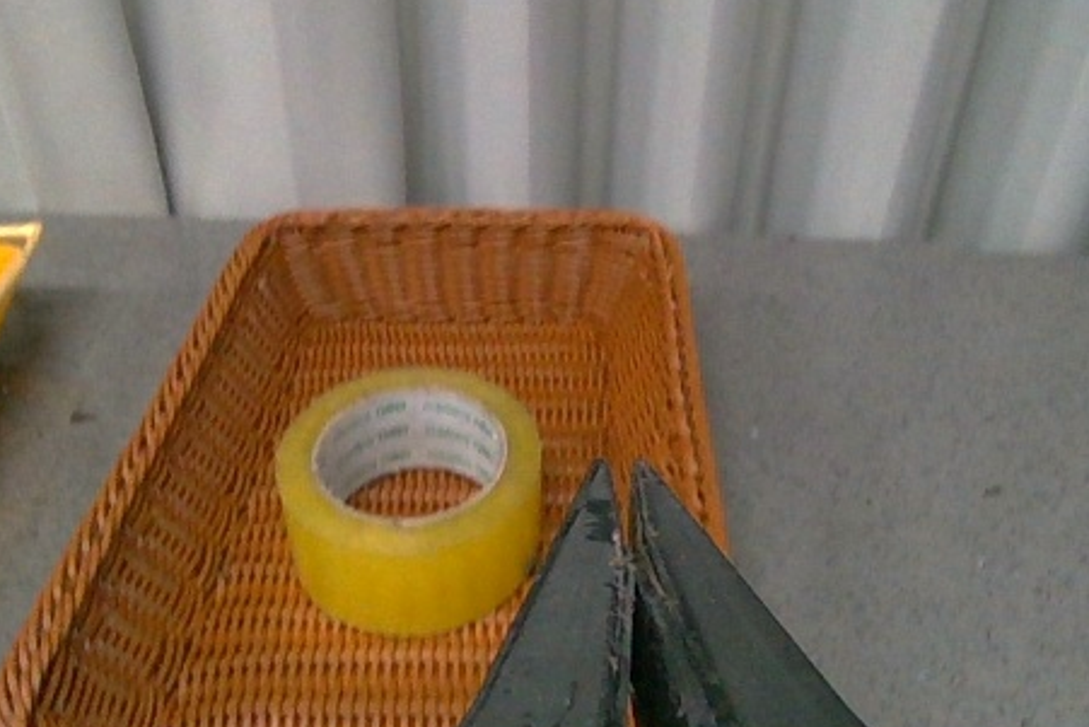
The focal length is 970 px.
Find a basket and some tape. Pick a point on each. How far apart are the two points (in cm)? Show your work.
Basket: at (172, 684), depth ≈ 36.9 cm
Tape: at (394, 576), depth ≈ 36.2 cm
Difference in the image plane ≈ 9.8 cm
Depth difference = 36.9 - 36.2 = 0.7 cm
Total distance = √(difference in the image plane² + depth difference²) = √(9.8² + 0.7²) = 9.8 cm
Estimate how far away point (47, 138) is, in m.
0.666
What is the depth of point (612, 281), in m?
0.558
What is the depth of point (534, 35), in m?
0.606
